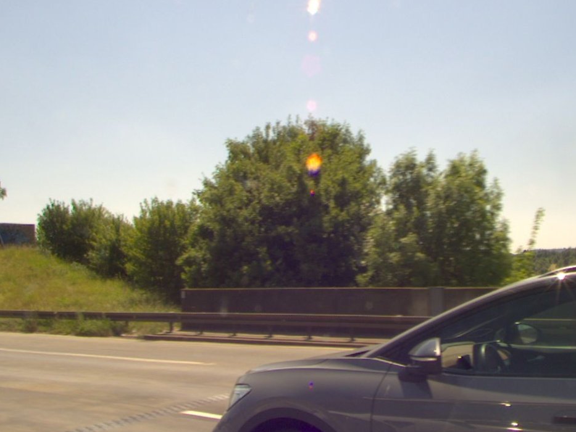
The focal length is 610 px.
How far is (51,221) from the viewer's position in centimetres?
4407

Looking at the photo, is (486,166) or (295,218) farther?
(295,218)

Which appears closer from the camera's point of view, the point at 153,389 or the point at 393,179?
the point at 153,389

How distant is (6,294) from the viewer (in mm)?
31356

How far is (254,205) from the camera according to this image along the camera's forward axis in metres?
22.1

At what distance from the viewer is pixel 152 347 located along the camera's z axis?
1567cm

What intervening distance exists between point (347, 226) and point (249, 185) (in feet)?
14.4

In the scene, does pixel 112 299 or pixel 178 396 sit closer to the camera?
pixel 178 396

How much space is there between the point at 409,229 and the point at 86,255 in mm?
29692

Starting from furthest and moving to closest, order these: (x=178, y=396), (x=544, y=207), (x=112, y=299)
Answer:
(x=112, y=299) > (x=544, y=207) > (x=178, y=396)

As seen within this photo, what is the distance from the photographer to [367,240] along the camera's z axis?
20.4 m

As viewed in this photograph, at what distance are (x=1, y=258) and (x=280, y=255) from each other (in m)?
25.0

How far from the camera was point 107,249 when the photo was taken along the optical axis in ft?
132

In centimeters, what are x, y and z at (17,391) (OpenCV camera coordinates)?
(-396, 247, 880)

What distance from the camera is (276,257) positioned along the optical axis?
72.5ft

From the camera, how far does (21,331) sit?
22.0 meters

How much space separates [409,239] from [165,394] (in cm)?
1165

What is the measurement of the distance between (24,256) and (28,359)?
29696 mm

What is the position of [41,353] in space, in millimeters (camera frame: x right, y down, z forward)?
(-5920, 3176, 14525)

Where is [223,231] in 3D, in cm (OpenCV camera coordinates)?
(-246, 60, 2347)

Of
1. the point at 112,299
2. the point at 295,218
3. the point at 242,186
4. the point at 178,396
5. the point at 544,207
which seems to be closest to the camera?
the point at 178,396

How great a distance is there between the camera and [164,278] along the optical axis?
30.6 metres

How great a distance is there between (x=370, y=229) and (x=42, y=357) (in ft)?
43.2
